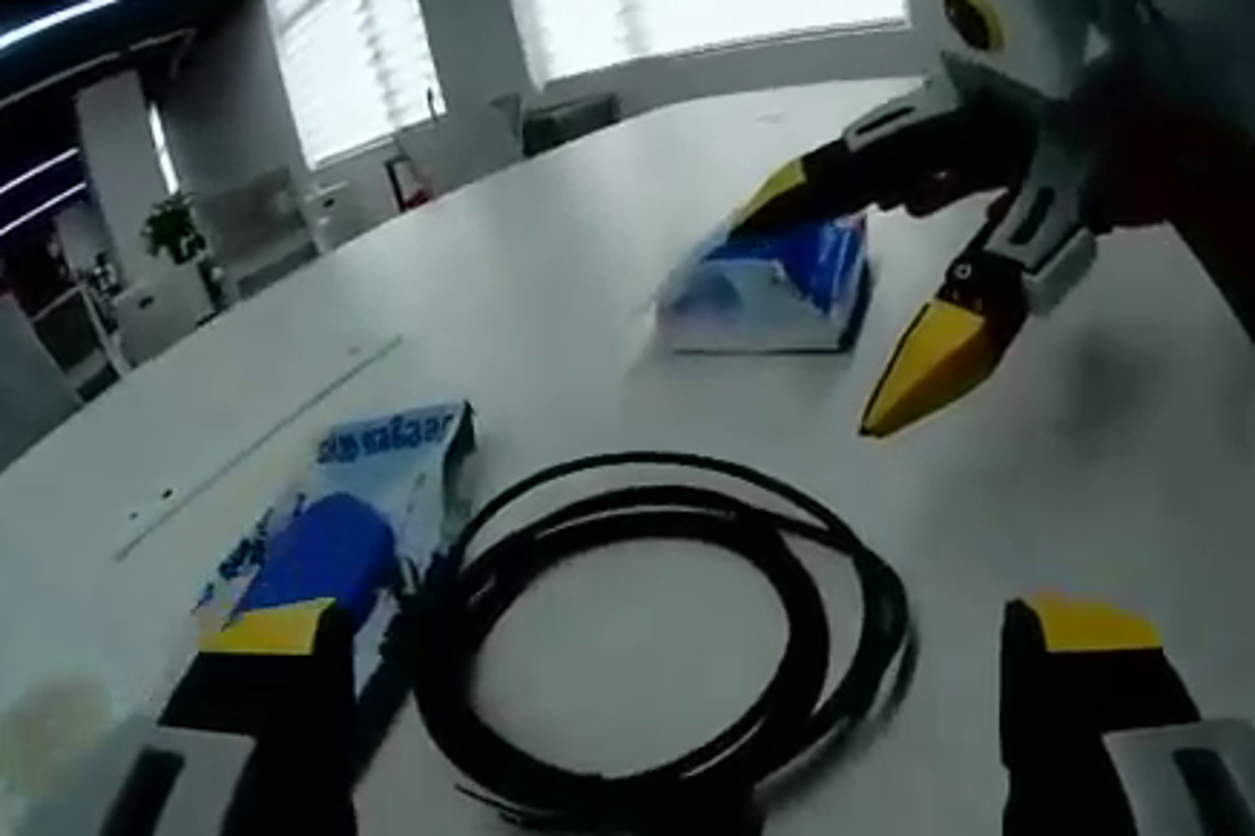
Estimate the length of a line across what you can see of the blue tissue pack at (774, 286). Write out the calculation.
Actual span ~ 11.5 cm
Opposite edges: (657, 291), (867, 283)
Span in pixels = sqrt((867 - 657)**2 + (291 - 283)**2) = 210 px
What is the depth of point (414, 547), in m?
0.198
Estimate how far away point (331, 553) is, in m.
0.199
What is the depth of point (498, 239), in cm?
66.8
